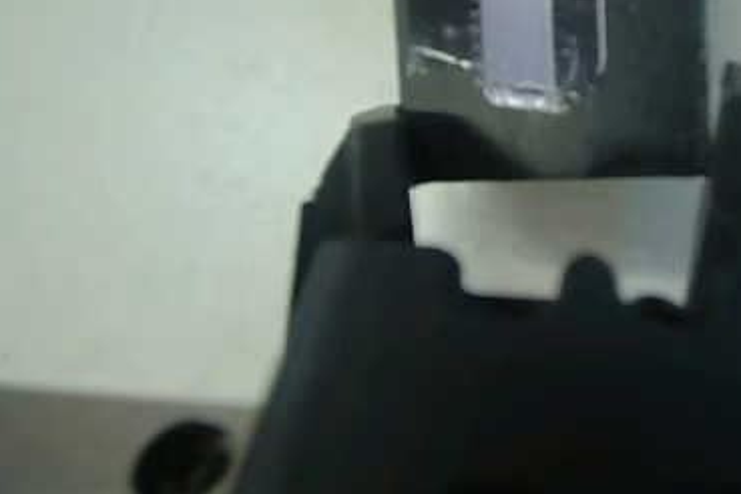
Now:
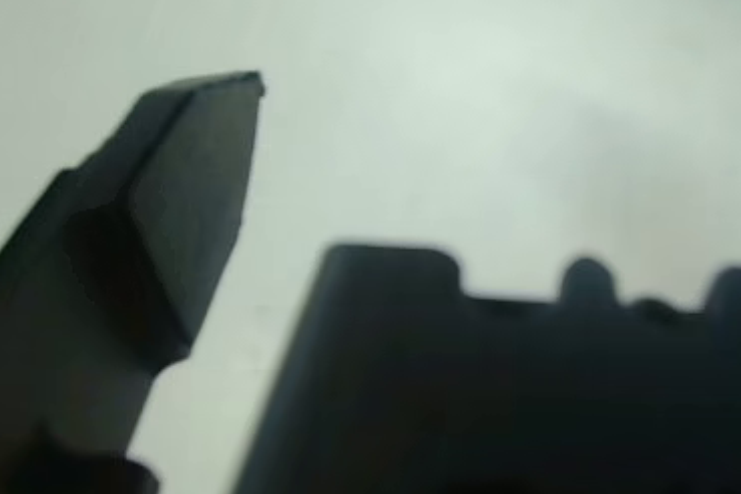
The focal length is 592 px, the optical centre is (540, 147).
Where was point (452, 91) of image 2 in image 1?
[179, 346]
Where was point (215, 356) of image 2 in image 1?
out of view
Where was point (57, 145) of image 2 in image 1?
out of view
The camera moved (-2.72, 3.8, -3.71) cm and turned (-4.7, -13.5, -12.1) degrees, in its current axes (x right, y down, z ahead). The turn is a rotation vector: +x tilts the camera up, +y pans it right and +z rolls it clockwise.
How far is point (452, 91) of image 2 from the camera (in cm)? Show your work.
In image 1: (179, 346)
Lens distortion: small
Corrected for the turn = (179, 346) rotated by (4.7, 13.5, 12.1) degrees = (329, 219)
Parallax in y = 219 − 91 = 128 px
Pixels from centre = 219 − 147 = 72 px
Depth = (focal length × move down − pixels from centre × move ahead) / parallax = (592 × 3.8 − 72 × (-3.71)) / 128 = (2249.6 − (-267.12)) / 128 = 2516.72 / 128 = 19.7 cm
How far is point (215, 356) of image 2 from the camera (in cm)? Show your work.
In image 1: out of view, so can't triangulate
Depth by eye ≈ 19.1 cm
